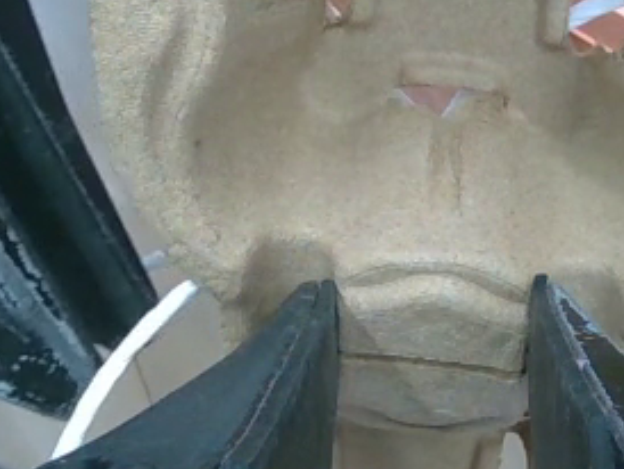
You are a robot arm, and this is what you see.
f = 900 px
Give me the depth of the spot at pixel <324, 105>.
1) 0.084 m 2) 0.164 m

2

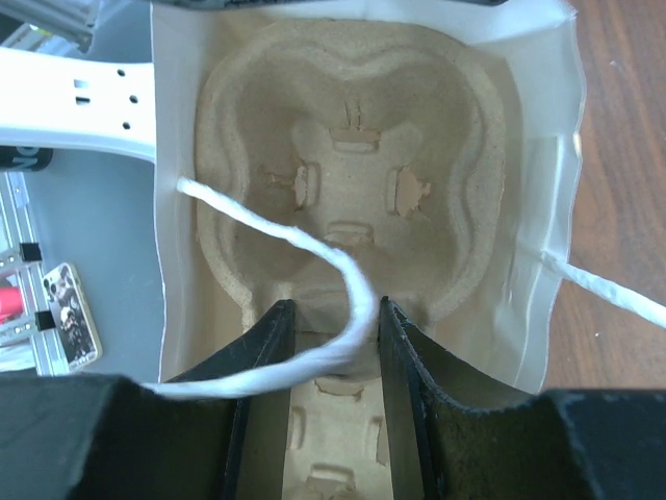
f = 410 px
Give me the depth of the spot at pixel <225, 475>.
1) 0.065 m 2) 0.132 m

1

